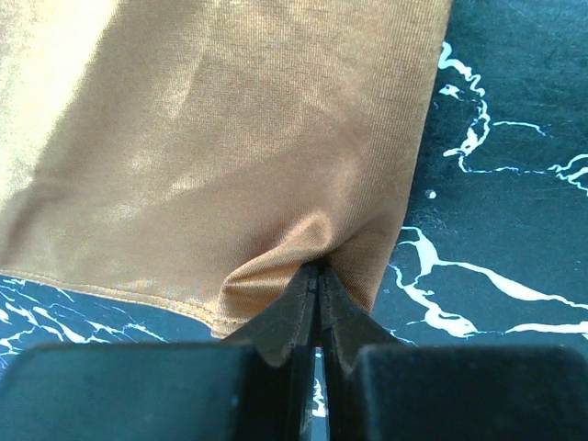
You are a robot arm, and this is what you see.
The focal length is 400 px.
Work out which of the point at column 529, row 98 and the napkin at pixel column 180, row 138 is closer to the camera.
It looks like the point at column 529, row 98 is nearer.
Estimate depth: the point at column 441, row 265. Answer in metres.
0.133 m from the camera.
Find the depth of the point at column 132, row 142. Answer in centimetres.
Close to 13.8 cm.
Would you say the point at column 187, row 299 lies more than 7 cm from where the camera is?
Yes
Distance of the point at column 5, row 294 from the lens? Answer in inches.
Depth: 8.9 in.
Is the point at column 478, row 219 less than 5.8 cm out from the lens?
No
